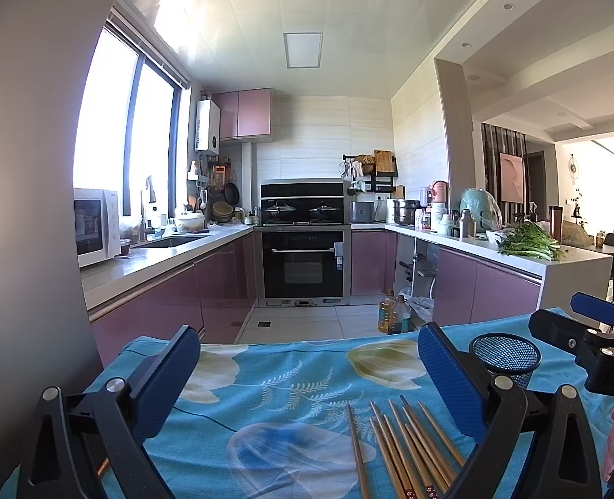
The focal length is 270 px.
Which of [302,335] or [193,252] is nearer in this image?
[193,252]

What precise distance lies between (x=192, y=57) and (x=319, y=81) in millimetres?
1315

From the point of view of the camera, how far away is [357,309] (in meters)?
2.504

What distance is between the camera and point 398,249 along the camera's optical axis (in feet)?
7.397

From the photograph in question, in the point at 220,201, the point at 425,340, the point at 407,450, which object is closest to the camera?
the point at 425,340

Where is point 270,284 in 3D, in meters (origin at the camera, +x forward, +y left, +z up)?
(2.588, 0.349, -0.332)

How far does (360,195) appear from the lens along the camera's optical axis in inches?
117.16

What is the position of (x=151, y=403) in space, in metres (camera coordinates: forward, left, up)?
(0.065, 0.049, -0.048)

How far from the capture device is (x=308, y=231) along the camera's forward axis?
2522mm

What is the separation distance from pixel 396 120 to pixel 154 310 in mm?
3008

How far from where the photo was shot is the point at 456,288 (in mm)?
1251

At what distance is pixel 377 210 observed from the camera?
2961mm

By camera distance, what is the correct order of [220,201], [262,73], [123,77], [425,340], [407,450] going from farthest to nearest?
[220,201], [262,73], [123,77], [407,450], [425,340]

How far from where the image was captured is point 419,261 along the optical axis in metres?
1.829

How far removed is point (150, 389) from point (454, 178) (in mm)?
2132

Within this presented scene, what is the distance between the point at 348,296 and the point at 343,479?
97.17 inches

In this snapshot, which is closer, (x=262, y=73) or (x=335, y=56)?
(x=335, y=56)

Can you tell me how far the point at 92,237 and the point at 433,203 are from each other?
2.072m

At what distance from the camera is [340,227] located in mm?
2503

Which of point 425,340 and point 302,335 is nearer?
point 425,340

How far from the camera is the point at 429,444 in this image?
0.212m

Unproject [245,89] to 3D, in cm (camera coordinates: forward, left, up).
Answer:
(254.3, 67.2, 173.5)

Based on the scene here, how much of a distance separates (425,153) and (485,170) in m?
1.599
